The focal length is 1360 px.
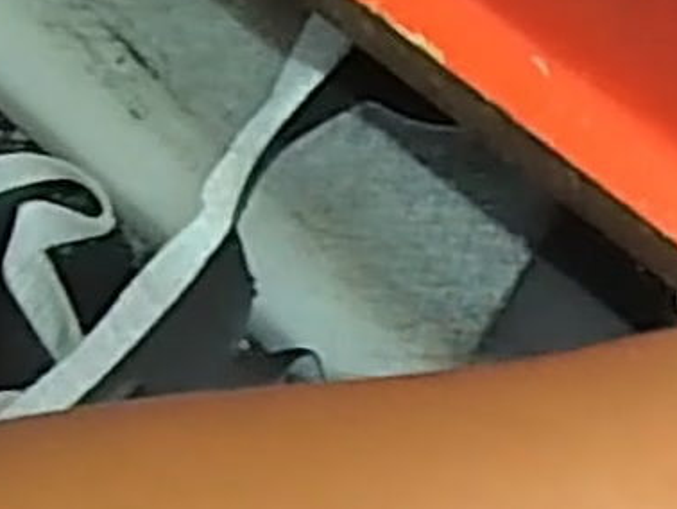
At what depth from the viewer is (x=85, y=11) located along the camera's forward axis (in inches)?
20.38

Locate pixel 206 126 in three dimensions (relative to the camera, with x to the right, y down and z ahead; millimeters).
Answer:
(-49, -48, 508)

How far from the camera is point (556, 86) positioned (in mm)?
453

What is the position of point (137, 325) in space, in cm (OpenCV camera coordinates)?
(-7.1, 2.5, 47.3)

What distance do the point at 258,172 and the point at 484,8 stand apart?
103 mm

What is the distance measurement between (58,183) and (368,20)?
138 mm

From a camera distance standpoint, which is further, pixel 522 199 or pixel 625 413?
pixel 522 199

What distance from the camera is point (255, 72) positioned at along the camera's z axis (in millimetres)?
518

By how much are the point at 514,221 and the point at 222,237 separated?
0.109 metres

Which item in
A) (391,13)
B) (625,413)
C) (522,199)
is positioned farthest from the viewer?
(522,199)

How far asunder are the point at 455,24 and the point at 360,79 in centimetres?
7.0

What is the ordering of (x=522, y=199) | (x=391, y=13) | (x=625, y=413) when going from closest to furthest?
1. (x=625, y=413)
2. (x=391, y=13)
3. (x=522, y=199)

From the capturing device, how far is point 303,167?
50.5cm

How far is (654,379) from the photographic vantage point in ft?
0.780

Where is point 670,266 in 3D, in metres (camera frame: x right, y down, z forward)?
(0.106, 0.003, 0.451)

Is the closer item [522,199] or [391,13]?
[391,13]

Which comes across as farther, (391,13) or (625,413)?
(391,13)

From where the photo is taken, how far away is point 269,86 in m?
0.517

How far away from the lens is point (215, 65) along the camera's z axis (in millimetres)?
518

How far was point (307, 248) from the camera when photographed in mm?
495

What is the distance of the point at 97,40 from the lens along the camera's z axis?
1.682 ft

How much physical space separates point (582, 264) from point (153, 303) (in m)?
0.157
